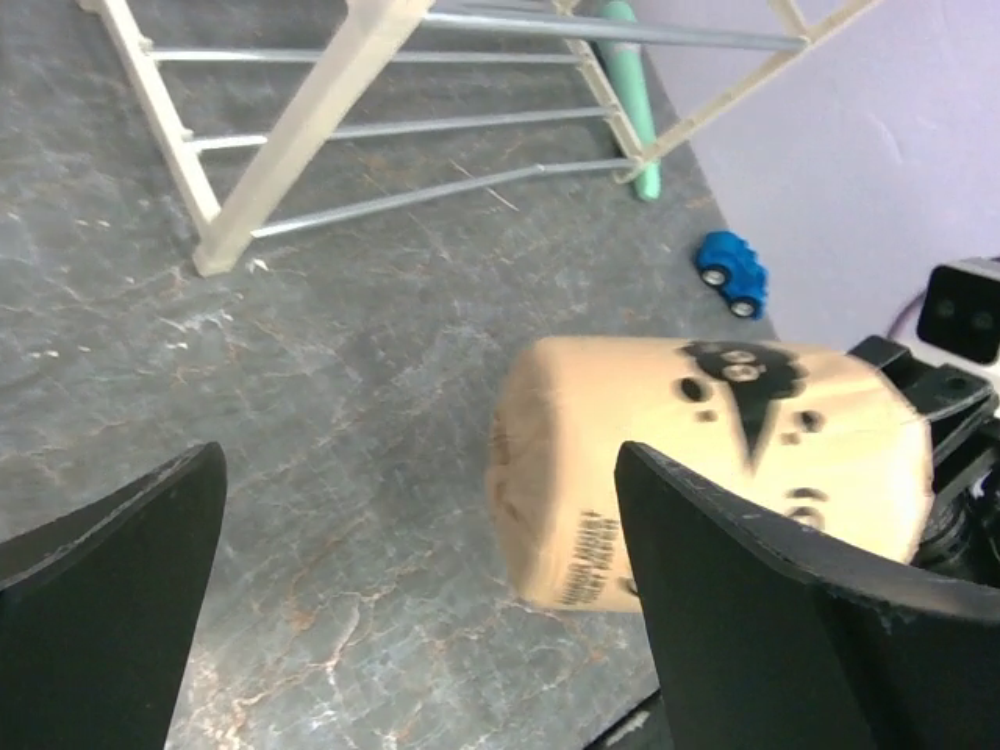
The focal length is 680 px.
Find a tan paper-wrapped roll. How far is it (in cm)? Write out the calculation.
Location: (780, 417)
Endpoints: (488, 474), (930, 474)
Size in pixels = 930 - 488 = 442 px
Real size ≈ 14.2 cm
Distance from the camera = focal length × real size / size in pixels = 680 × 14.2 / 442 = 21.8 cm
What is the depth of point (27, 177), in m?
0.333
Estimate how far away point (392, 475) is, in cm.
39.6
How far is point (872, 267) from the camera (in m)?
0.692
